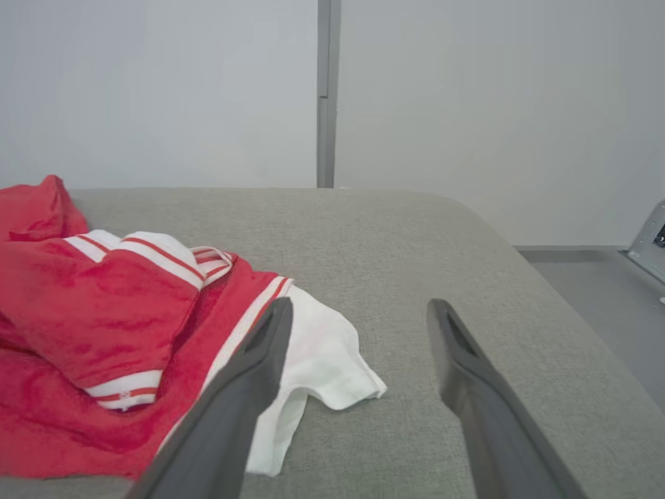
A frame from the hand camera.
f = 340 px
(1) Which one is farther, camera-wise: the spot at [603, 369] or the spot at [93, 116]?
Options: the spot at [93, 116] | the spot at [603, 369]
Solution: the spot at [93, 116]
(2) How far does the camera sit from the spot at [0, 432]?
Options: 11.7in | 6.9in
Solution: 6.9in
(3) Work out how far the spot at [24, 63] is from the camera's viewpoint.
Options: 20.0in | 41.0in
Solution: 20.0in
(4) How far off is the spot at [606, 472] from whoever took this picture?
Options: 7.4in | 3.4in
Solution: 7.4in
(5) Guess how far the spot at [0, 90] is from the lens.
Options: 20.7in | 10.4in
Solution: 20.7in
